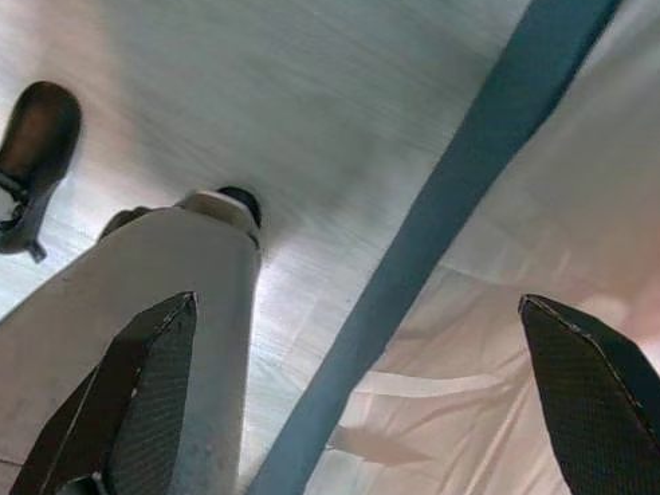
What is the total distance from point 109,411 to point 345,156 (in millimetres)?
519

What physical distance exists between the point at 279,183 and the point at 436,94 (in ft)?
0.631

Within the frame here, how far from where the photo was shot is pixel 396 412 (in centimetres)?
36.3

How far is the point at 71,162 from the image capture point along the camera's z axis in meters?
0.555

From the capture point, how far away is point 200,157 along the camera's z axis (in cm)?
56.4

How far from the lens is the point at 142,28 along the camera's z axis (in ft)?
1.779

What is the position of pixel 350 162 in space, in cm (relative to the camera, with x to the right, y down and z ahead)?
(2.2, -9.1, 58.1)

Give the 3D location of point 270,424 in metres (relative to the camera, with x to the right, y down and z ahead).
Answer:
(-0.066, 0.196, 0.604)

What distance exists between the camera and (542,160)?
376 mm

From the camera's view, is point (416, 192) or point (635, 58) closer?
point (635, 58)

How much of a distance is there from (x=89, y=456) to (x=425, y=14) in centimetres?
58.3

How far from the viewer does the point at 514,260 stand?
33.3 centimetres

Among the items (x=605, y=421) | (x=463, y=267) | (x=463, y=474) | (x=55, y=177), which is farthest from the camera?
(x=55, y=177)

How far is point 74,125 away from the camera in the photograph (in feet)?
1.777

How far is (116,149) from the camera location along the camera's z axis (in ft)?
1.823

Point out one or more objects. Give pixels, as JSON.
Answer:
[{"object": "bed", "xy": [584, 208]}]

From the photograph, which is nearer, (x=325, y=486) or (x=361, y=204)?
(x=325, y=486)

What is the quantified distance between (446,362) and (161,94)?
398 mm
